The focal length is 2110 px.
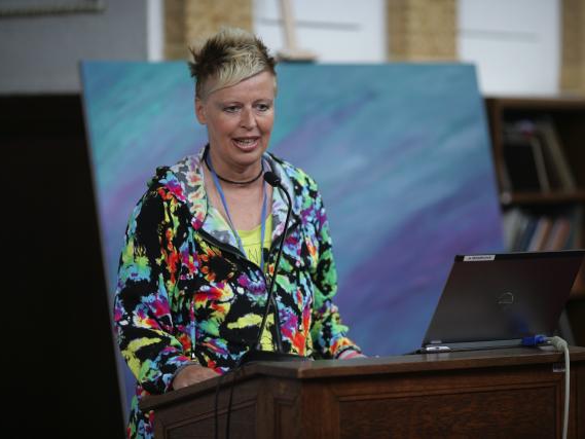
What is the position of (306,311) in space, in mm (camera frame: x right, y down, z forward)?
(37, 236, 5441)

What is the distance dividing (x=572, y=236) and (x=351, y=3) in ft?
5.88

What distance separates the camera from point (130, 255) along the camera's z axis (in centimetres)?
517

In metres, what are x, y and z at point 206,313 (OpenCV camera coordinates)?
(-0.21, 0.23, 5.19)

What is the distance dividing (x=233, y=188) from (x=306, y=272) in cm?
29

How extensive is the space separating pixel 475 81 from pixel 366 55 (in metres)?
1.25

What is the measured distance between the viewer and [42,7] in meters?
10.3

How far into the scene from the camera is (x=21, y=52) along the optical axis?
10.3 metres

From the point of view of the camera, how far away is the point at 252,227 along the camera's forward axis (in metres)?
5.45

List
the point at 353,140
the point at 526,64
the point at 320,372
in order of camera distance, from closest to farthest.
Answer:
the point at 320,372, the point at 353,140, the point at 526,64

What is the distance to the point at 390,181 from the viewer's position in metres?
9.73

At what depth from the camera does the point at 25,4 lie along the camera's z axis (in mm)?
10392

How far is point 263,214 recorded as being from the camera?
5.48 meters

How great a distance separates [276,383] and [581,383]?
3.04ft

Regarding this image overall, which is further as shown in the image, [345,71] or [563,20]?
[563,20]

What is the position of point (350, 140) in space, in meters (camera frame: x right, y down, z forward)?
(0.26, -0.36, 9.62)

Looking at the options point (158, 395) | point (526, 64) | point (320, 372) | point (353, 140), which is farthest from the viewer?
point (526, 64)

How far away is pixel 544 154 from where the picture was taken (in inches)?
456

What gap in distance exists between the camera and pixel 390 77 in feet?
32.4

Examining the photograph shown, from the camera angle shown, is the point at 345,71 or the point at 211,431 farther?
the point at 345,71

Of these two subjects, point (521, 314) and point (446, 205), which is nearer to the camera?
point (521, 314)

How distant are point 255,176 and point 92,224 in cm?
507

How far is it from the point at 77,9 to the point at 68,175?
87 centimetres
